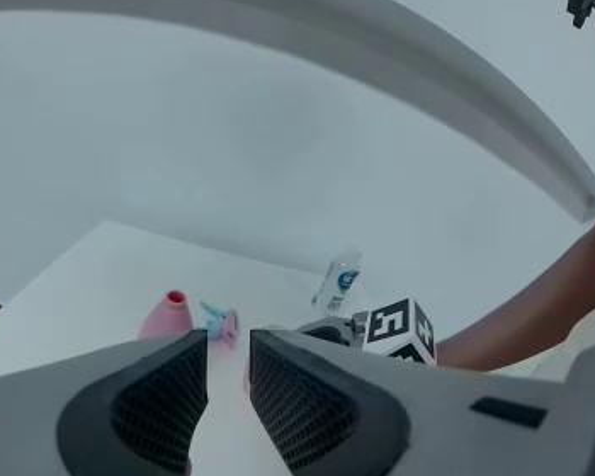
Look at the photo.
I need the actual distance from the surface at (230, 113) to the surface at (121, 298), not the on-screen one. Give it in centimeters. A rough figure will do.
I'd say 52 cm.
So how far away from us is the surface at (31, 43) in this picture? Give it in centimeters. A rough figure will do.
The surface at (31, 43) sits about 37 cm away.
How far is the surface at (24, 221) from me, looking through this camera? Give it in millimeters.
I'd estimate 581 mm.
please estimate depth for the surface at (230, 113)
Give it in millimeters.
Approximately 605 mm.
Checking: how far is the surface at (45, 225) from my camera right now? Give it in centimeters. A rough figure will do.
About 61 cm from the camera.
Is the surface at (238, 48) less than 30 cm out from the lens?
no
